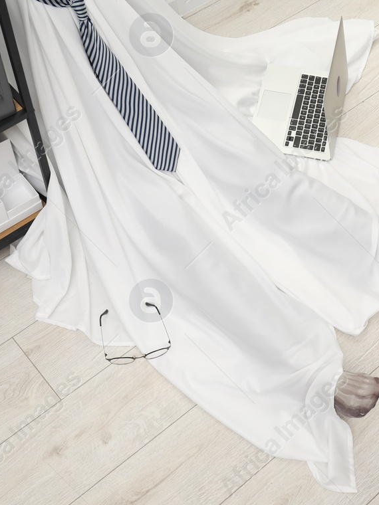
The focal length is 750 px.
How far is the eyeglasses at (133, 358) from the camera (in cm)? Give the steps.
Edges: (102, 346), (170, 337)
True span ≈ 16.4 cm
Span in pixels = √((170 - 102)² + (346 - 337)²) = 69 px
Depth = focal length · true span / span in pixels = 750 · 16.4 / 69 = 178.3 cm
